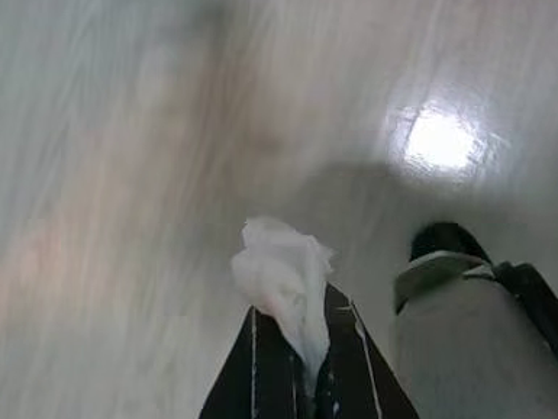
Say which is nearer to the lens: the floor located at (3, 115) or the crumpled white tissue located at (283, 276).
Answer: That would be the crumpled white tissue.
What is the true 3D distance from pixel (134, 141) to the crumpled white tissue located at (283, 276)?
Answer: Best guess: 55.6cm.
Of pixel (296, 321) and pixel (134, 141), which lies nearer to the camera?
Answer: Pixel (296, 321) is nearer the lens.
